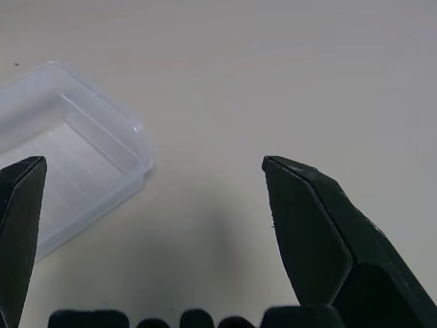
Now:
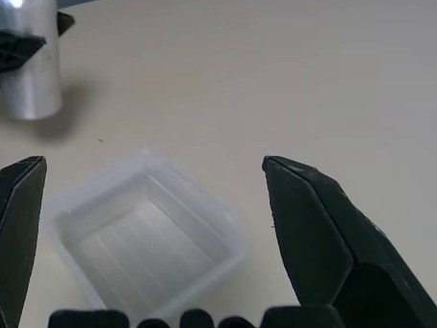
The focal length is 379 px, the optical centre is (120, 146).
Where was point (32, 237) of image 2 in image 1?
on the gripper
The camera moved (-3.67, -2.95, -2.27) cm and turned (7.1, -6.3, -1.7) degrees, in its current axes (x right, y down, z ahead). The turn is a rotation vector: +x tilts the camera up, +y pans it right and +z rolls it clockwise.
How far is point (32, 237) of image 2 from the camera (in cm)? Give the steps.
Match in image 1: it moves with the camera, so can't triangulate
Estimated depth ~ 10.7 cm
